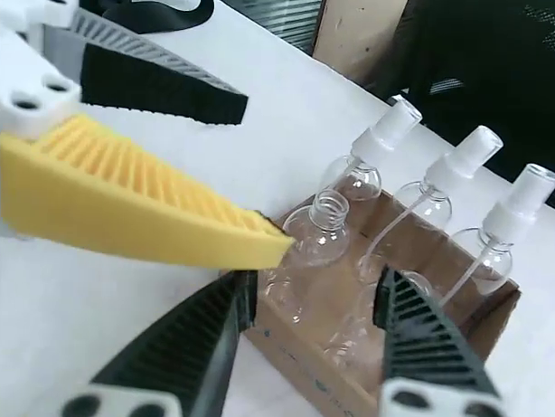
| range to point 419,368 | 0.09m. |
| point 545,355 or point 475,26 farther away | Point 475,26. |
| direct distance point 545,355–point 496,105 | 0.38m. |
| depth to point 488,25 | 0.53m. |
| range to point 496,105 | 0.58m. |
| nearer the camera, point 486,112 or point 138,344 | Point 138,344. |
